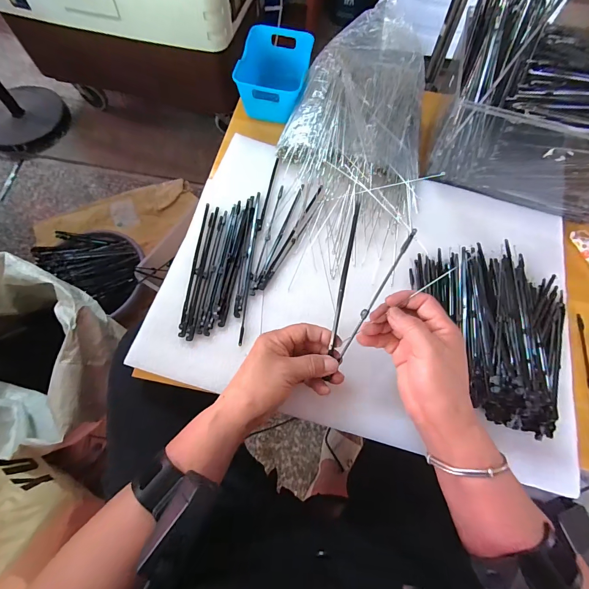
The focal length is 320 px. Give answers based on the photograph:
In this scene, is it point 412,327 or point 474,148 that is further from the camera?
point 474,148

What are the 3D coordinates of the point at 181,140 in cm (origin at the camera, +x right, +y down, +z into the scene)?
(-37.1, -50.5, 104.9)

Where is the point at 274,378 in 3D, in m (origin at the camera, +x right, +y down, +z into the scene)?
(-0.018, 0.078, 0.298)

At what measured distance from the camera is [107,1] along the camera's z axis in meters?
0.805

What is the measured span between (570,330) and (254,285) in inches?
16.09

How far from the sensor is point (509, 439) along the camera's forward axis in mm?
361

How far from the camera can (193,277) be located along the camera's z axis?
1.321 ft

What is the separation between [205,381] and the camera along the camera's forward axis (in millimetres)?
356

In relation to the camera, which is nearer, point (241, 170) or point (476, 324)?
point (476, 324)

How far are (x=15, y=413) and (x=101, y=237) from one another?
21.02 inches

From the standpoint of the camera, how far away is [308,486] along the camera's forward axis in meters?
0.763

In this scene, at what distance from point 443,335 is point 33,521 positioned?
19.38 inches

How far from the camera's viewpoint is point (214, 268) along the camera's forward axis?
0.411 metres

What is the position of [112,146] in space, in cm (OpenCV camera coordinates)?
(-62.9, -51.0, 110.7)

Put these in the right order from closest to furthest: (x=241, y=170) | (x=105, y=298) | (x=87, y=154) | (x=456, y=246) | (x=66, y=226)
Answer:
(x=456, y=246)
(x=241, y=170)
(x=105, y=298)
(x=66, y=226)
(x=87, y=154)

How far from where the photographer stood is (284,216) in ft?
1.470

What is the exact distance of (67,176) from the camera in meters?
1.076

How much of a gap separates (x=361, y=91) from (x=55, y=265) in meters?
0.809

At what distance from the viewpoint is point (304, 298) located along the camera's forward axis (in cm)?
41.0

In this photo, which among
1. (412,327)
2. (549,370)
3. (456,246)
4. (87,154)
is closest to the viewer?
(412,327)

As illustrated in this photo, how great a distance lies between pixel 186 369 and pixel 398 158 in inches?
15.97

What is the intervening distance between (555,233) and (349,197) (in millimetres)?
314

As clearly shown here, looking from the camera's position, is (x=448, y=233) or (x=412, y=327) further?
(x=448, y=233)
